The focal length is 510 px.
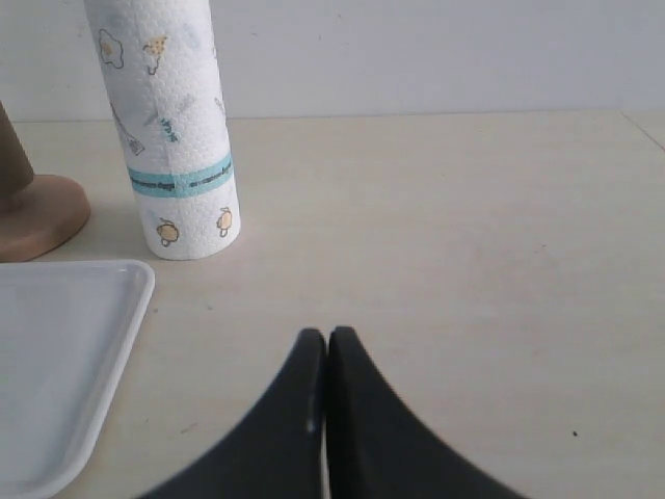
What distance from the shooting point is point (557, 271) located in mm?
406

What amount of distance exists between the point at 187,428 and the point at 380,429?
259mm

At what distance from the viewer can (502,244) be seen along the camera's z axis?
1.430 ft

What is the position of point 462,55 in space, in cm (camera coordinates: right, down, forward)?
(15.7, -20.6, 61.3)

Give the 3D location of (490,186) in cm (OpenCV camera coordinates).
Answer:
(16.0, -4.2, 51.2)

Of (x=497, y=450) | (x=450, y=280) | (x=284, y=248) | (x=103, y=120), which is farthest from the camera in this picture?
(x=103, y=120)

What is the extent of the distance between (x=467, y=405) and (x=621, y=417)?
0.290ft

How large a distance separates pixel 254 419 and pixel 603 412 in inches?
11.60

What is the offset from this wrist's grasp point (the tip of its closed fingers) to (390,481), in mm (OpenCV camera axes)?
(8, -2, -58)

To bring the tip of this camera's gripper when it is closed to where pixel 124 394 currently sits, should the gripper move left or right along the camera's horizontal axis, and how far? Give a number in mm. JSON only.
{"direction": "left", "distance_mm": 129}

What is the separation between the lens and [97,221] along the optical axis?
0.479 meters

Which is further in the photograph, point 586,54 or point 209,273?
point 586,54

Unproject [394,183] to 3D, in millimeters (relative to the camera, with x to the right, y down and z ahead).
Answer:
(65, -46, 523)

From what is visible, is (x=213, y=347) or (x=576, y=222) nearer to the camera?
(x=213, y=347)

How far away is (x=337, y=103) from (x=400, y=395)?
0.424m

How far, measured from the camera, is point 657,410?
0.305m

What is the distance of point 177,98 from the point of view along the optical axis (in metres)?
0.355

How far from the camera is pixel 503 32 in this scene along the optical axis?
59.7 centimetres

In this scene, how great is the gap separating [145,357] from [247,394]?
7.9 centimetres

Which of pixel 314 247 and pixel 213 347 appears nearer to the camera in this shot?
pixel 213 347

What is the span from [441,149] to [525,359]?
301 millimetres

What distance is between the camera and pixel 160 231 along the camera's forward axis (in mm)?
413

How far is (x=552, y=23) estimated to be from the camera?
1.934 ft

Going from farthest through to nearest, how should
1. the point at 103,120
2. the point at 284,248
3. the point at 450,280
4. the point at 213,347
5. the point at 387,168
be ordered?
1. the point at 103,120
2. the point at 387,168
3. the point at 284,248
4. the point at 450,280
5. the point at 213,347

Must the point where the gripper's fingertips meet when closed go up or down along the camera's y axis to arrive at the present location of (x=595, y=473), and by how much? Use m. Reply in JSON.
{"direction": "down", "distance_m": 0.098}

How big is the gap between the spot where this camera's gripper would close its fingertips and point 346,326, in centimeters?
24.7

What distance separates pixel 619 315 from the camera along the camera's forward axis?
0.366 metres
